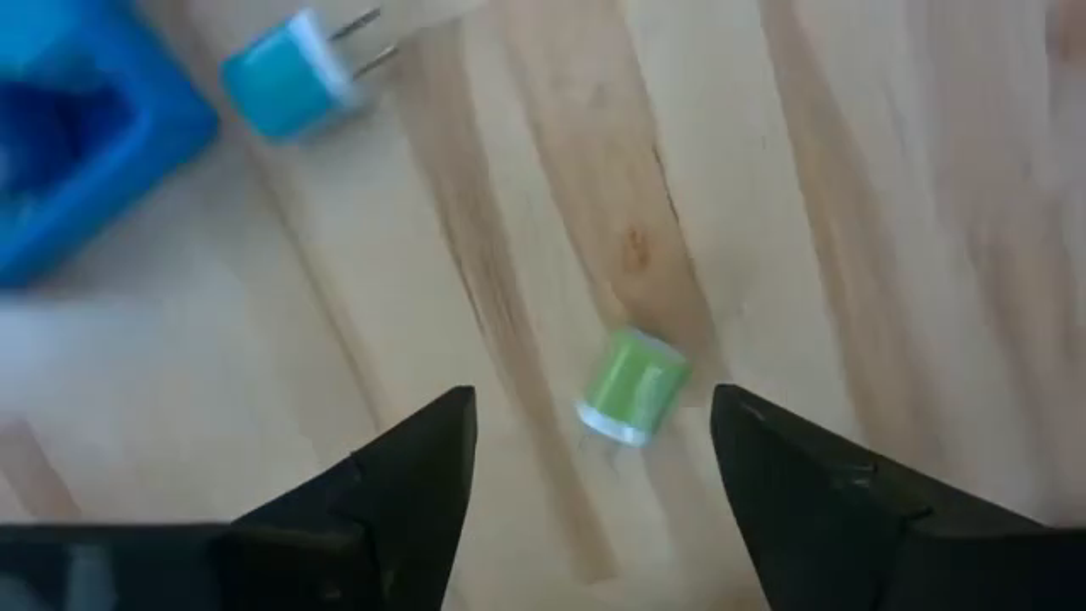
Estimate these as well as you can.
For a 6 cm opening, is the green cylinder narrow enough?
Yes.

Judging by the image, how wide do you think the teal plug-like block is? A rough figure will do.
4 cm.

Tell me which of the green cylinder and the teal plug-like block is more distant from the lens.
The green cylinder.

